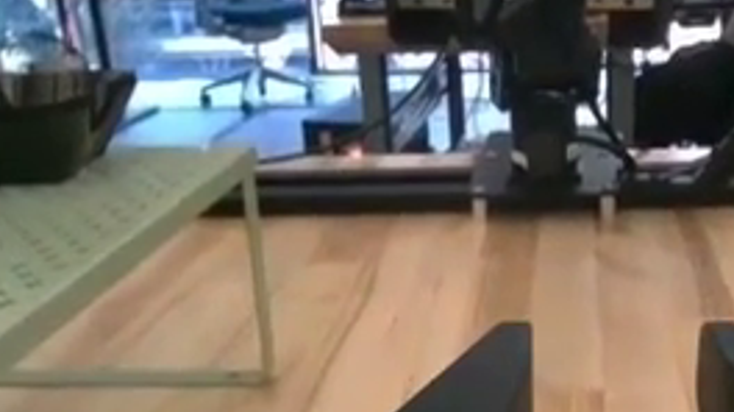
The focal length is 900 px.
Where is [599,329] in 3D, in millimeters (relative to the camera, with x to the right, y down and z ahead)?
(144, 77, 543)

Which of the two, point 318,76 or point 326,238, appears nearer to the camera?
point 326,238

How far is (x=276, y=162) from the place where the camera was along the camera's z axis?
971mm

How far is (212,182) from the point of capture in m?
0.442

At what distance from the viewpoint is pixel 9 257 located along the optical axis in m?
0.358

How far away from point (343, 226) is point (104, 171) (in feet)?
1.076

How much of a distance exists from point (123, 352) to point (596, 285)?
30.5 cm

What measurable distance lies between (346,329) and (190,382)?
99 millimetres

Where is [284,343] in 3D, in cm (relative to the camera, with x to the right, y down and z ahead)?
(-4.8, 8.5, 57.5)

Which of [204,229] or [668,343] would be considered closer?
[668,343]

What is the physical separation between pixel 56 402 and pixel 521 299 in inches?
11.12

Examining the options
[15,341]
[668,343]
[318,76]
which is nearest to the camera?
[15,341]

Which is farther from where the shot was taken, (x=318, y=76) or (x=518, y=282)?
(x=318, y=76)

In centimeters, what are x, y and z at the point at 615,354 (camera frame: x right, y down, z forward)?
(14.5, 8.7, 50.9)

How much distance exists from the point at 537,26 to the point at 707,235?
0.237 meters

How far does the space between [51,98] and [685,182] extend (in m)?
0.488

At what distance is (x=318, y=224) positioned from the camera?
78.7 cm

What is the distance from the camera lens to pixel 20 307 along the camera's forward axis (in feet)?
1.018

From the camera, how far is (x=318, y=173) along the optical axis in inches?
33.96

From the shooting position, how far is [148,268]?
726mm

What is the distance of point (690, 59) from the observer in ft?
7.468

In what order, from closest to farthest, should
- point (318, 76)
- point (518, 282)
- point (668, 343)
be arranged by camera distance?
point (668, 343) → point (518, 282) → point (318, 76)

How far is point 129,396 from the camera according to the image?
1.748 ft
